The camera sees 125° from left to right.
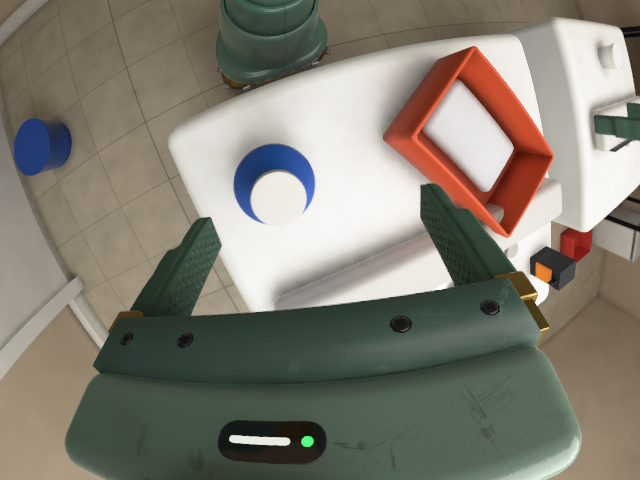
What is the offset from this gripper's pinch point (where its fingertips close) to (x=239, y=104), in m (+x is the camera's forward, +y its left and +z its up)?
(0.300, 0.134, 0.218)

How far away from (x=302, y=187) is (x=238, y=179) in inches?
4.07

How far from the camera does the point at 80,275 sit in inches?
52.29

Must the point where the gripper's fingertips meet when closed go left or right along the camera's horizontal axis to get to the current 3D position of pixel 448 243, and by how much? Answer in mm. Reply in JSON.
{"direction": "right", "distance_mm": 53}

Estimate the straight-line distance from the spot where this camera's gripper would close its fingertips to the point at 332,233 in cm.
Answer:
40.2

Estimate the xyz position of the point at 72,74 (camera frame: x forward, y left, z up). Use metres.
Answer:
(0.986, 1.309, 0.875)

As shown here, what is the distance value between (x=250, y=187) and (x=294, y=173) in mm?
49

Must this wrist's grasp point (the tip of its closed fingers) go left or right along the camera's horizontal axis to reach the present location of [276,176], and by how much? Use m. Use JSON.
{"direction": "left", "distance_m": 0.035}

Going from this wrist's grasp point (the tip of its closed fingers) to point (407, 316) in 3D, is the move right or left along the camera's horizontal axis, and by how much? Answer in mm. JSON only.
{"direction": "right", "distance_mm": 22}

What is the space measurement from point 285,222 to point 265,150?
4.14 inches

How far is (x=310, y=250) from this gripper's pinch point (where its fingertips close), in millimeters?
406

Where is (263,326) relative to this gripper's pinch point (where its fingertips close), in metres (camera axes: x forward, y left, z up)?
(-0.088, 0.010, -0.032)

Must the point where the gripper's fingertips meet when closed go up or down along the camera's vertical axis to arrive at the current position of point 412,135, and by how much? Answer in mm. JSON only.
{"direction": "up", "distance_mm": 142}

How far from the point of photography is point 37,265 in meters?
1.027

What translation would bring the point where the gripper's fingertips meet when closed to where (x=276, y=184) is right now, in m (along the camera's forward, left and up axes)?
(0.098, 0.035, 0.036)

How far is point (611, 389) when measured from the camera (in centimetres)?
148.1

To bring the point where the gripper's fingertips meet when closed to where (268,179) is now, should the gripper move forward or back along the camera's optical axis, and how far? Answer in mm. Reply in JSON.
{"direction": "forward", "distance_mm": 96}

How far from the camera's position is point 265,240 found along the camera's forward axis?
534 millimetres

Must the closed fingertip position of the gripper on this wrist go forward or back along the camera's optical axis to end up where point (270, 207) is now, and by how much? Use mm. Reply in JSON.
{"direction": "forward", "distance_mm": 104}

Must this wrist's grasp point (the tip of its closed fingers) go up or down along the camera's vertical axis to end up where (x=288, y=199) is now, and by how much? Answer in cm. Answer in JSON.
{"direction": "up", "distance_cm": 2.3}
